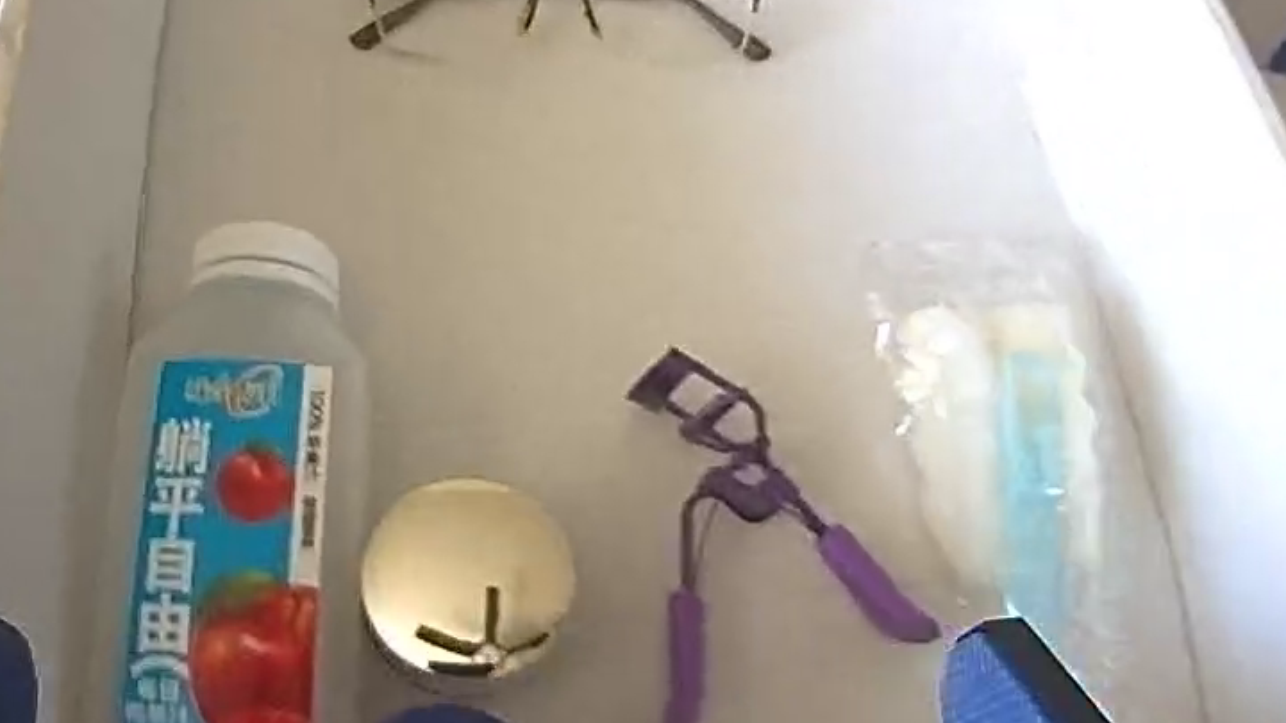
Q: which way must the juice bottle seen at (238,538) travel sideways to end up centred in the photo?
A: Right.
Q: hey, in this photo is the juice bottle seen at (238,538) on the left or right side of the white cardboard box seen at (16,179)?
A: Right.
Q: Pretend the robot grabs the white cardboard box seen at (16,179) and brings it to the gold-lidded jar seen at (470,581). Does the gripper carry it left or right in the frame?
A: Right.
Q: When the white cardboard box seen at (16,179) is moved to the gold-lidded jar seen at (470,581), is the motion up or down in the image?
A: Down.
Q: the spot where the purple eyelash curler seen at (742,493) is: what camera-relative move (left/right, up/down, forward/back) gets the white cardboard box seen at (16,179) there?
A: 166 millimetres right, 78 millimetres down, 69 millimetres forward.
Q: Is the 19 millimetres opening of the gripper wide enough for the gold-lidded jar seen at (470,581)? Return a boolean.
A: False
